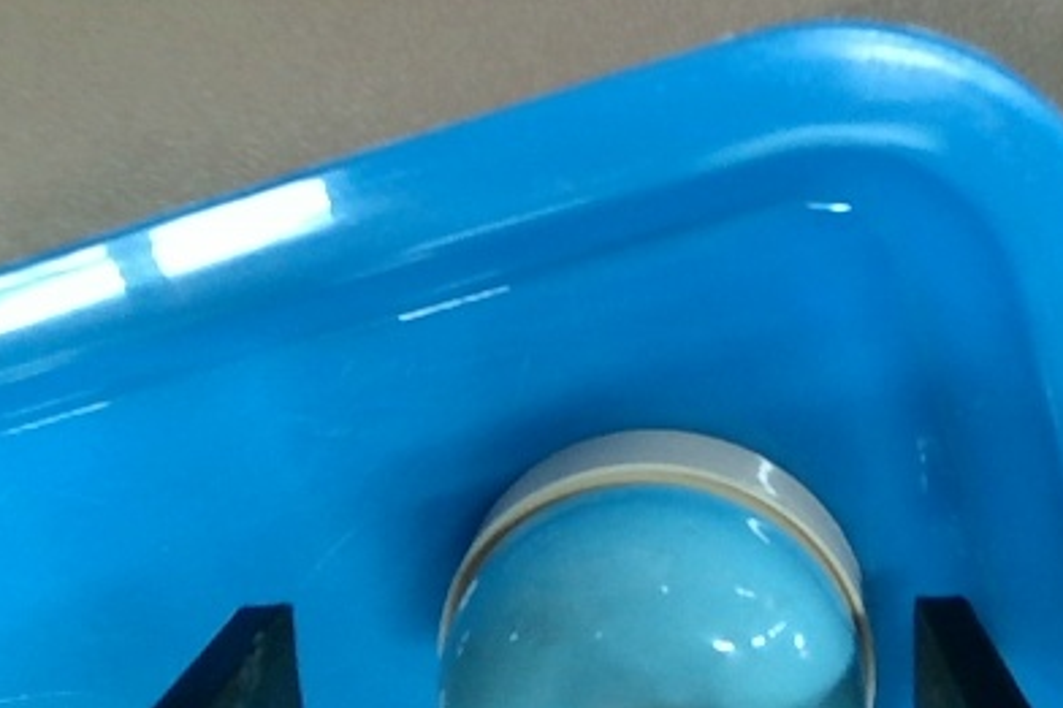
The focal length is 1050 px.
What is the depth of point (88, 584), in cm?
17.0
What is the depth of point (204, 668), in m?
0.128
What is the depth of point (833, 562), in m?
0.146
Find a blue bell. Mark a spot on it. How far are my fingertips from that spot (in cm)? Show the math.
Where the fingertips would meet: at (604, 619), depth: about 16.4 cm
Blue bell: at (654, 668), depth: about 12.7 cm
Ahead = object depth - fingertip depth = 12.7 - 16.4 = -3.7 cm
Right of the fingertips: about 0.9 cm
Down from the fingertips: about -0.7 cm
Total distance = sqrt(ahead^2 + right^2 + down^2) = sqrt((-3.7)^2 + 0.9^2 + (-0.7)^2) = 3.9 cm
